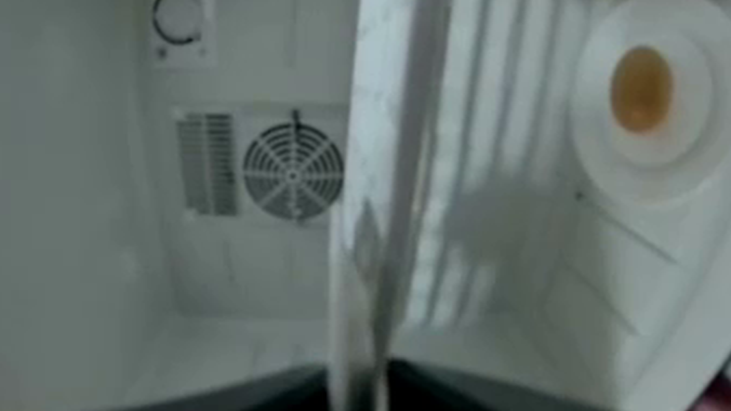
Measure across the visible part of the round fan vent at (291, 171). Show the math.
True size ≈ 8.0 cm
Edges: (259, 204), (328, 135)
Size in the image = √((328 − 259)² + (204 − 135)²) = 98 px
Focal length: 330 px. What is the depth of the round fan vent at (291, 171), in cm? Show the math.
Depth = focal length × true size ÷ size in the image = 330 × 8.0 ÷ 98 = 26.9 cm
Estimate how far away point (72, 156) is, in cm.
16.4
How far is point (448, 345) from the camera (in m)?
0.322
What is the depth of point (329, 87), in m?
0.240
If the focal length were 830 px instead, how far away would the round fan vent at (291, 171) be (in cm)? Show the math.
Depth = focal length × true size ÷ size in the image = 830 × 8.0 ÷ 98 = 67.8 cm
